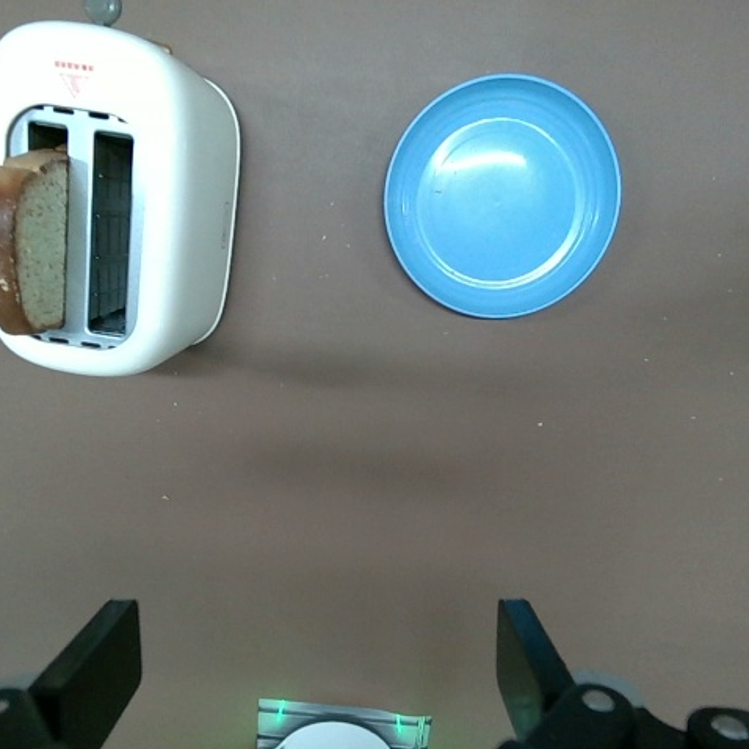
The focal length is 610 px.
For horizontal centring in the image, the toaster has to move to the right.
To reach the blue plate seen at 502,180, the toaster would have to move horizontally in the image, toward the right.
